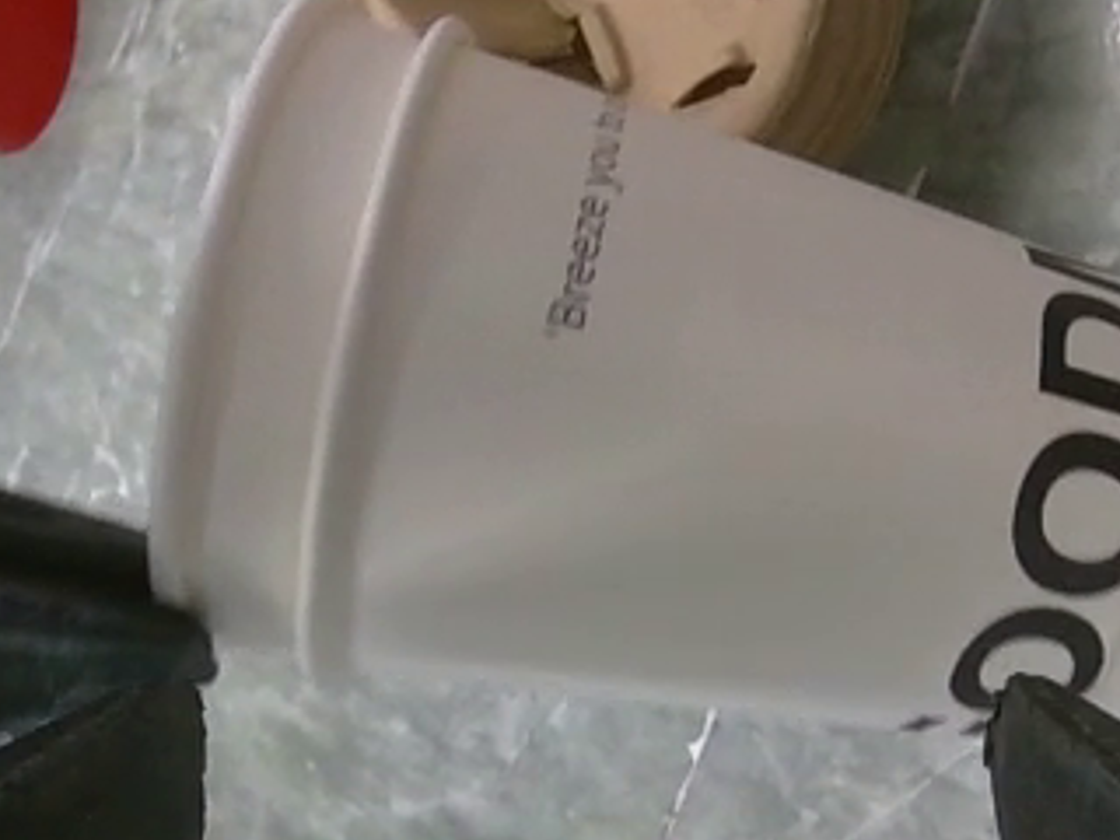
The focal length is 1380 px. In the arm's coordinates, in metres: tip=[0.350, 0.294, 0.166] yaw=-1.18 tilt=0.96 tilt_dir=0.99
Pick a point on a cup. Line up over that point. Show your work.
Cup: pixel (565, 386)
Where the gripper would land: (702, 668)
Offset right in the image ≈ -0.005 m
Offset up in the image ≈ 0.033 m
Image right, in the arm's axes = (cos(yaw), sin(yaw)) = (cos(-1.18), sin(-1.18)) = (0.381, -0.925)
Image up, in the arm's axes = (-sin(yaw), cos(yaw)) = (0.925, 0.381)
Move = offset right × image right + offset up × image up = -0.005 × (0.381, -0.925) + 0.033 × (0.925, 0.381) = (0.029, 0.017) m
New position = tip + move = (0.350, 0.294) + (0.029, 0.017) = (0.379, 0.311) m
Distance to move = √(0.029² + 0.017²) = 0.034 m
Already lined up (within 0.02 m)? 0.034 ≥ 0.02, so no
